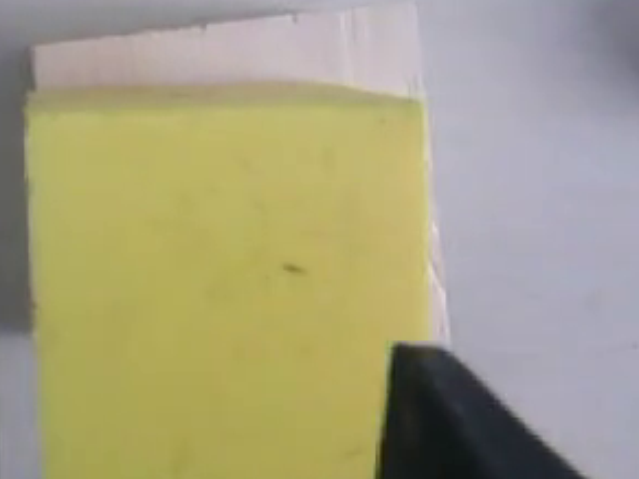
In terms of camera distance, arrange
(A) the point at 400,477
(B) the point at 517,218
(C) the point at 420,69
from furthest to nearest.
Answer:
(B) the point at 517,218
(C) the point at 420,69
(A) the point at 400,477

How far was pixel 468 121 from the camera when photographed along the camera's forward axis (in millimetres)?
313

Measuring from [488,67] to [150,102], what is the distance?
16.8 centimetres

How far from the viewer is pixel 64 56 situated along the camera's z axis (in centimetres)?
20.4

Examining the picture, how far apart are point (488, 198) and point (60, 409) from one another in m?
0.19

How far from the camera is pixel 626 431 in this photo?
34.1 cm

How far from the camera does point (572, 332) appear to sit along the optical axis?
332mm

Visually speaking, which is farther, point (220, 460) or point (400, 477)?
point (220, 460)

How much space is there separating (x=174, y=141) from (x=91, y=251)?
20 mm

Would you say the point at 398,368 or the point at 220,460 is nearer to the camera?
the point at 398,368

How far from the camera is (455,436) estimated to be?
0.323 ft

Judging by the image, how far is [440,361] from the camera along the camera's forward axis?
116 mm

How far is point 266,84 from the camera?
20.2cm

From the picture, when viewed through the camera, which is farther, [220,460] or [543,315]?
[543,315]

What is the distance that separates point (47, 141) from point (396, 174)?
0.05 m

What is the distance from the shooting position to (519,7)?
0.31 meters

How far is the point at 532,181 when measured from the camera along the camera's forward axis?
12.62 inches

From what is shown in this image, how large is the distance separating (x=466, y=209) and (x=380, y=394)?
0.15m

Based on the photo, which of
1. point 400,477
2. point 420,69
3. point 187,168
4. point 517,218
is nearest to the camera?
point 400,477

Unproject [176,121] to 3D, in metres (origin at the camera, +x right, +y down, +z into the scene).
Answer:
(-0.020, -0.017, 0.152)

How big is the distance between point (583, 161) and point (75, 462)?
0.20m

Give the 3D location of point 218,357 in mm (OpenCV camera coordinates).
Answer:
(-15, 17, 162)

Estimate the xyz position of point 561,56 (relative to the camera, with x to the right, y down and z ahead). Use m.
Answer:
(0.068, -0.053, 0.316)
